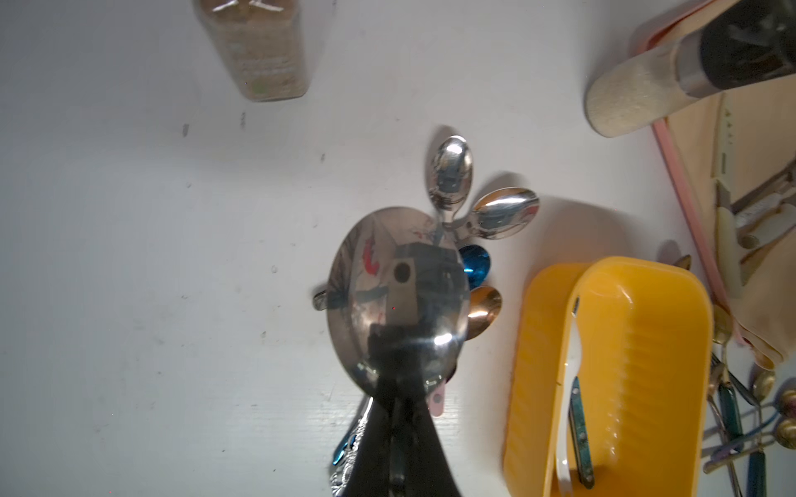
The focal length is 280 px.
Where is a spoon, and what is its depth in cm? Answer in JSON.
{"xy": [452, 162], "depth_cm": 24.1}
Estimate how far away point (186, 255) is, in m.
0.205
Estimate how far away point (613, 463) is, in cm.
29.6
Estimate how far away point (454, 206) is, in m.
0.248
